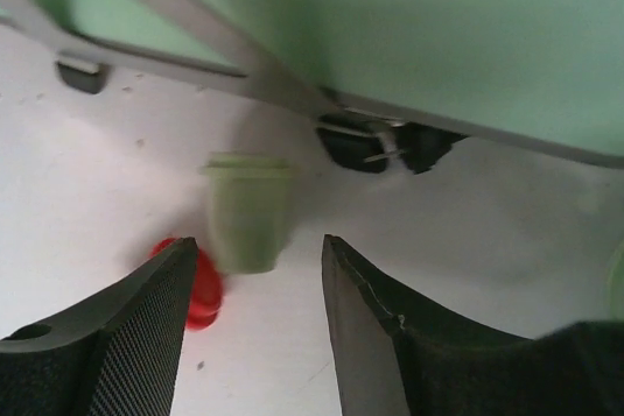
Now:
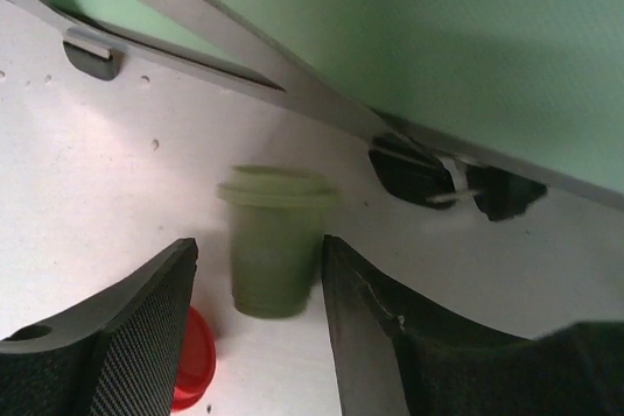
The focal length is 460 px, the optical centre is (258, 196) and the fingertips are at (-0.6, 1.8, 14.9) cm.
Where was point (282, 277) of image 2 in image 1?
[259, 238]
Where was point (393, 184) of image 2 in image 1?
[338, 155]
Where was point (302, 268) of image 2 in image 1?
[275, 229]
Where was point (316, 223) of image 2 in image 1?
[283, 191]
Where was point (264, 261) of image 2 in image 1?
[242, 225]
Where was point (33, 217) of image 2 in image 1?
[30, 218]
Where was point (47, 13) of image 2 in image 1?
[45, 31]
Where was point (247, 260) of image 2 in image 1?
[228, 225]
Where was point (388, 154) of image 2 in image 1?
[332, 129]
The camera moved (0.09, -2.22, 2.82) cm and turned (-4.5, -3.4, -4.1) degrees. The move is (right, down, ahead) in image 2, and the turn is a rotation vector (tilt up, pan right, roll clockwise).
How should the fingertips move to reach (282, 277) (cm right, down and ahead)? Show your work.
In image 1: (259, 238)
Lens distortion: small
Corrected for the turn = (259, 238) rotated by (4.5, 3.4, 4.1) degrees = (285, 203)
Shift in y = 203 - 277 = -74 px
Pixels from centre = 203 - 196 = 7 px
Depth = (focal length * move down - pixels from centre * move ahead) / shift = (460 * (-2.22) - 7 * 2.82) / (-74) = (-1021.2 - 19.74) / (-74) = -1040.94 / (-74) = 14.1 cm
Right of the camera = (x - centre x) * depth / focal length = (282 - 258) * 14.1 / 460 = 0.7 cm
Down from the camera = (y - centre y) * depth / focal length = (277 - 196) * 14.1 / 460 = 2.5 cm
From the fingertips = (right, down, depth) - fingertips = (0.7, 2.5, 14.1) - (-0.6, 1.8, 14.9) = (1.3, 0.7, -0.8) cm
Between the fingers? yes
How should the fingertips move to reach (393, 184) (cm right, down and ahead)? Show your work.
In image 1: (338, 155)
Lens distortion: small
Corrected for the turn = (338, 155) rotated by (4.5, 3.4, 4.1) degrees = (371, 125)
Shift in y = 125 - 184 = -59 px
Pixels from centre = 125 - 196 = -71 px
Depth = (focal length * move down - pixels from centre * move ahead) / shift = (460 * (-2.22) - (-71) * 2.82) / (-59) = (-1021.2 - (-200.22)) / (-59) = -820.98 / (-59) = 13.9 cm
Right of the camera = (x - centre x) * depth / focal length = (393 - 258) * 13.9 / 460 = 4.1 cm
Down from the camera = (y - centre y) * depth / focal length = (184 - 196) * 13.9 / 460 = -0.4 cm
From the fingertips = (right, down, depth) - fingertips = (4.1, -0.4, 13.9) - (-0.6, 1.8, 14.9) = (4.7, -2.2, -1.0) cm
Between the fingers? no
